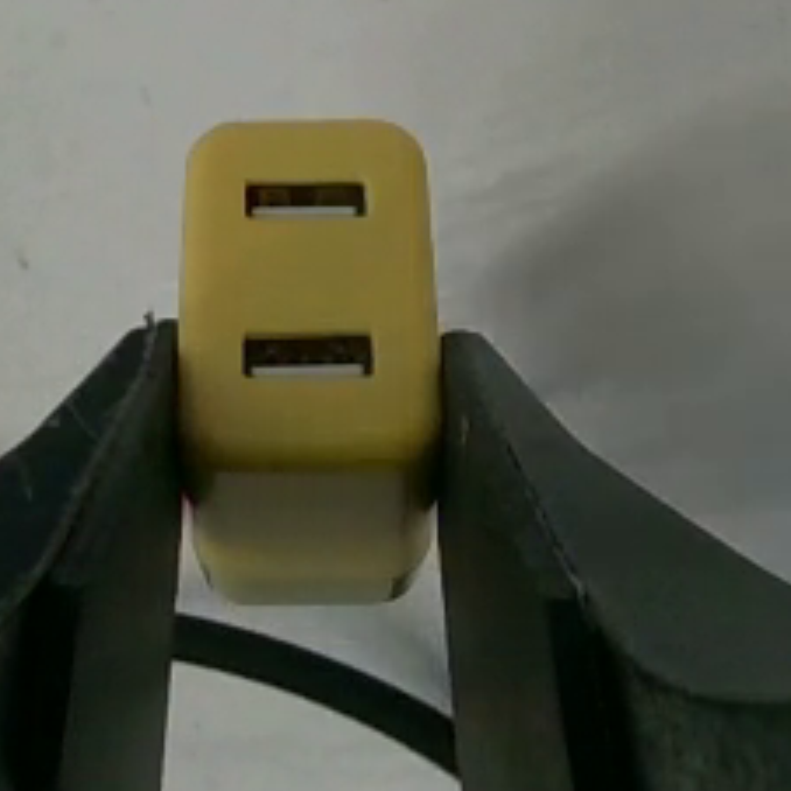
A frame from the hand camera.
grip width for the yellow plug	2.4 cm
